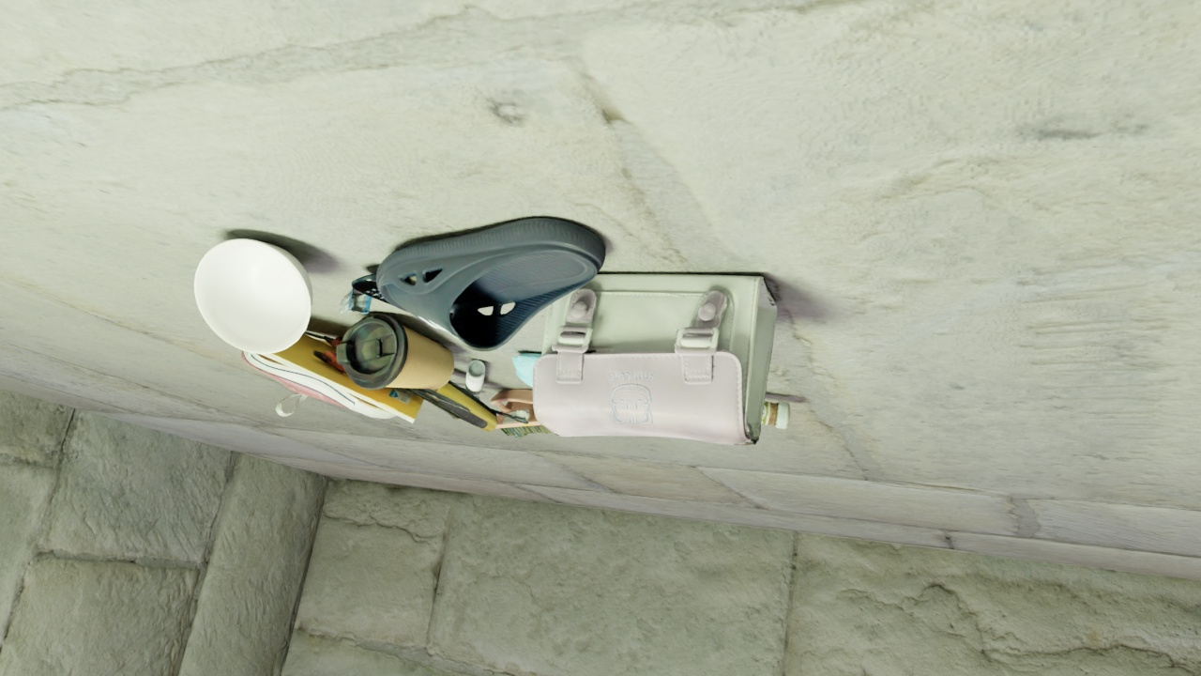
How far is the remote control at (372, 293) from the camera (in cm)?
90.5
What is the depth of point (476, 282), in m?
0.73
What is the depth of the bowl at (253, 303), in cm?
86.6
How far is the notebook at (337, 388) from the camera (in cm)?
111.6
